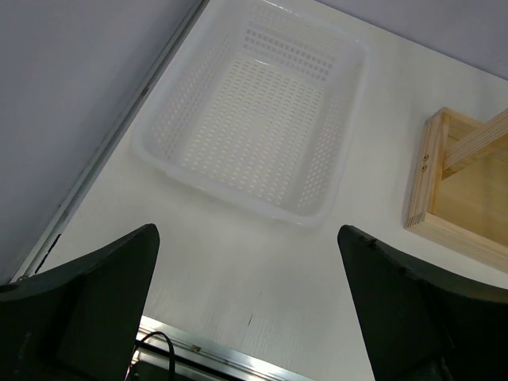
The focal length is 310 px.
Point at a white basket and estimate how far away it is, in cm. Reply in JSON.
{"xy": [246, 119], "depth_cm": 52.7}
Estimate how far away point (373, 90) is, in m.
0.605
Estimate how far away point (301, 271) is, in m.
0.451
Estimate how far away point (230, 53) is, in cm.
56.5
